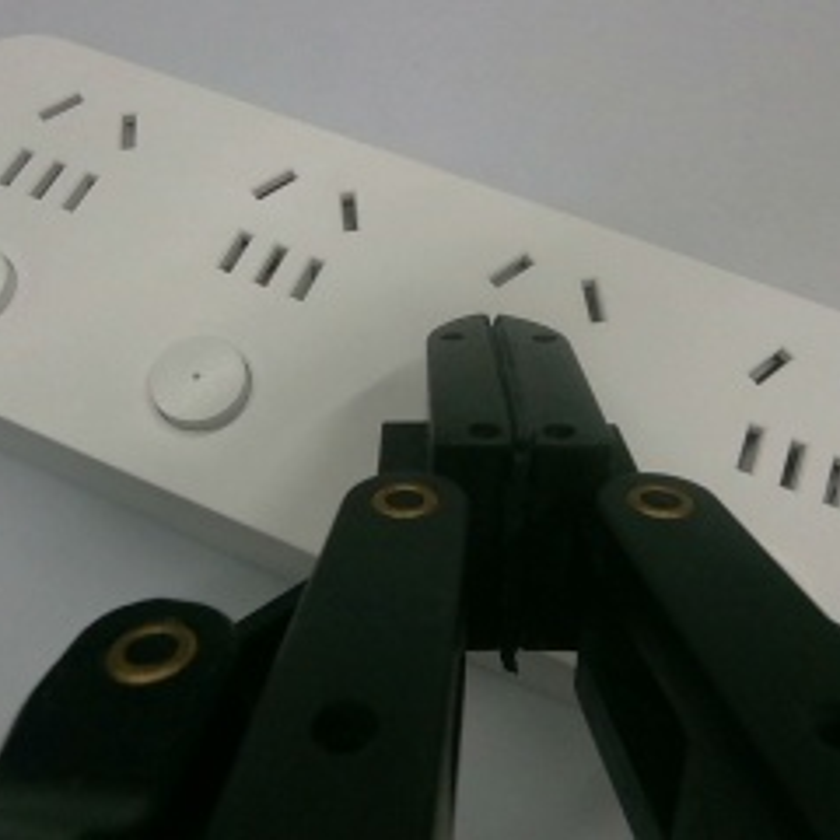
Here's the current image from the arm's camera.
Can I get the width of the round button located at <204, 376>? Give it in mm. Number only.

14

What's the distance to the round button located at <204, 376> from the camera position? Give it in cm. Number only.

11.3

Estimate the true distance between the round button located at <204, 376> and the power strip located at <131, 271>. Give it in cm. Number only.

2.4

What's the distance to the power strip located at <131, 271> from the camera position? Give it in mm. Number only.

122

